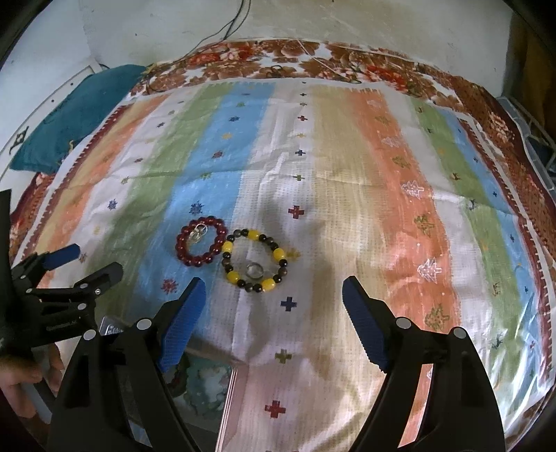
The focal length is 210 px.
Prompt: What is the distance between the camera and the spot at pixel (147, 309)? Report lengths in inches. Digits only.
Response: 8.4

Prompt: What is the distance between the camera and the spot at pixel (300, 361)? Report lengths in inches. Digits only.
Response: 7.1

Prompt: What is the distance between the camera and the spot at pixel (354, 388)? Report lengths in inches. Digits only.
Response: 6.4

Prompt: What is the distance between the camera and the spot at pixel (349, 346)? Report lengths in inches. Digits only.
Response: 7.3

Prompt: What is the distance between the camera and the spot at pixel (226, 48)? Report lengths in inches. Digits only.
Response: 24.8

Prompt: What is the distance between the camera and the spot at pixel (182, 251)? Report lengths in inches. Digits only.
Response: 10.1

